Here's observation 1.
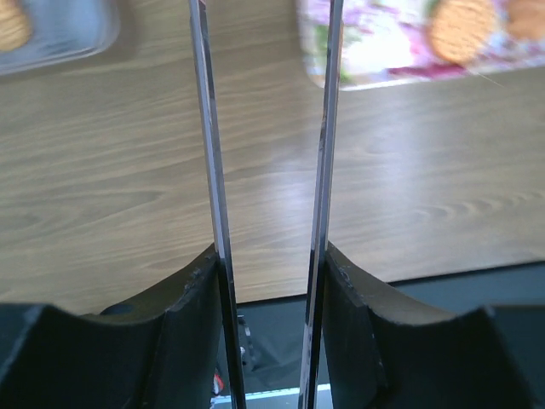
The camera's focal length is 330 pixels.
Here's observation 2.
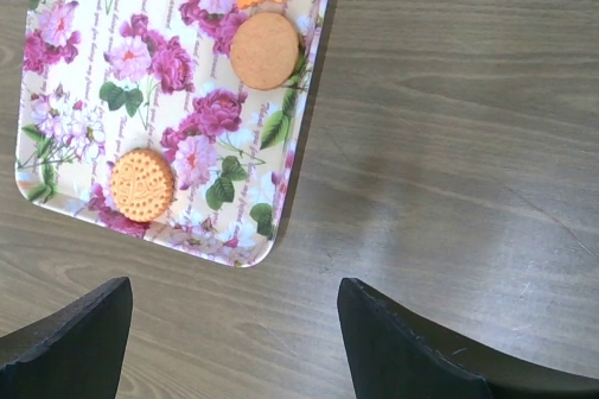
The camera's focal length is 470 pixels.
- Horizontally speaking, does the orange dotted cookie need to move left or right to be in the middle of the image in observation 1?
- Left
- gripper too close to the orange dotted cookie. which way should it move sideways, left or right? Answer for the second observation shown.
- Right
